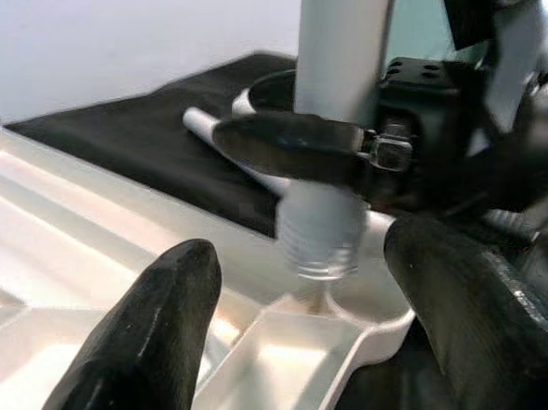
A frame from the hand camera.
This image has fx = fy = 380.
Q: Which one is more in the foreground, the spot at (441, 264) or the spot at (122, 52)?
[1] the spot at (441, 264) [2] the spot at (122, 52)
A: 1
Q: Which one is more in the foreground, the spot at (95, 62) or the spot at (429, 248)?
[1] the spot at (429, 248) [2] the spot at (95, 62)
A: 1
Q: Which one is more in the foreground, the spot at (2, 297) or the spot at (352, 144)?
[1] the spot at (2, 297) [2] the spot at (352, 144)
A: 2
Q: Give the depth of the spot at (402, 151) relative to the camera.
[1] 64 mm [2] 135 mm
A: 2
